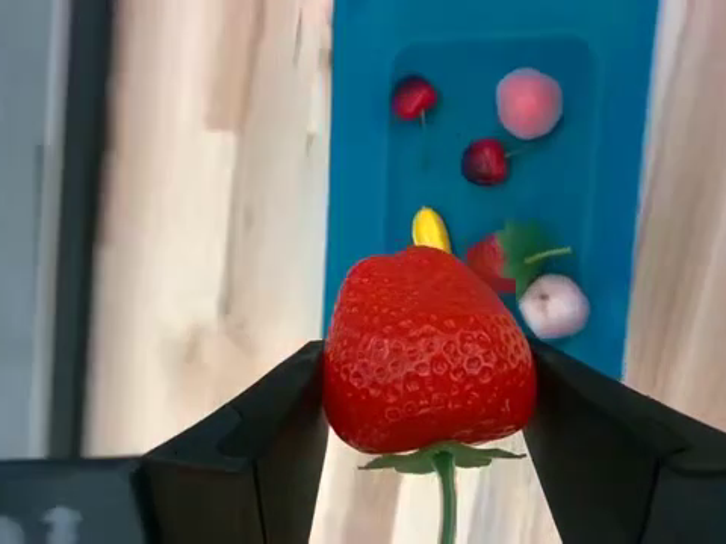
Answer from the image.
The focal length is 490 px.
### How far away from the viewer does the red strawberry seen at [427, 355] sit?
8.4 cm

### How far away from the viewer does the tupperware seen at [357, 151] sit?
26.0 cm

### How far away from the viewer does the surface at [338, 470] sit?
30.1 cm

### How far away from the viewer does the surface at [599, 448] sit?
6.9 cm

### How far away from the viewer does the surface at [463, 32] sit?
25.0 cm

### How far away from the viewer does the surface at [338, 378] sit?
8.9 cm

